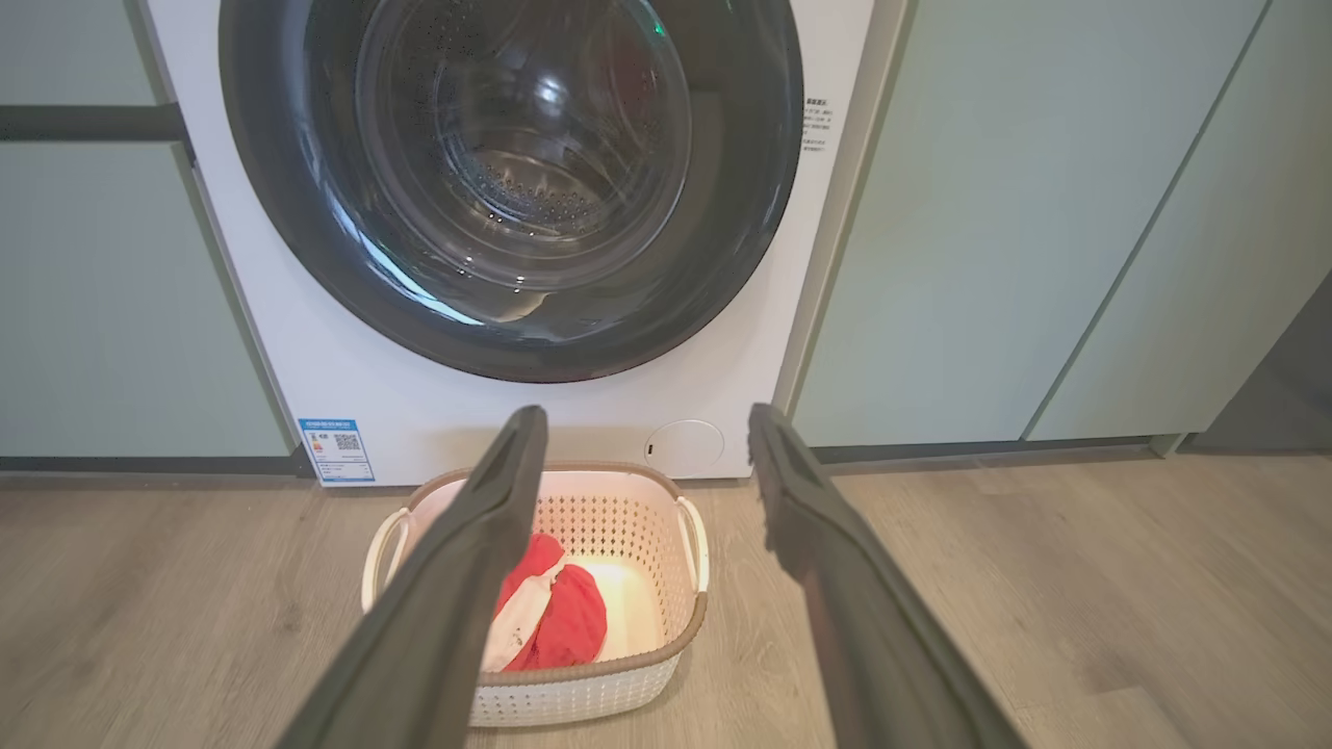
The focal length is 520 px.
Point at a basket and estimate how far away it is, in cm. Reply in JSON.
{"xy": [621, 521], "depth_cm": 62.0}
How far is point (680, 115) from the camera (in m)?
0.471
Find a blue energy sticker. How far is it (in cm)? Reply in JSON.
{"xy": [335, 443], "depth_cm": 64.0}
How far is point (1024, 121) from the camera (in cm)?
52.2
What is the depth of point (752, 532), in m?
0.719
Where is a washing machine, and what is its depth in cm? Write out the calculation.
Pixel: (515, 175)
Edge pixels: (222, 242), (812, 242)
Size in the image = 812 - 222 = 590 px
Real size ~ 59.5 cm
Distance from the camera = focal length * real size / size in the image = 520 * 59.5 / 590 = 52.4 cm
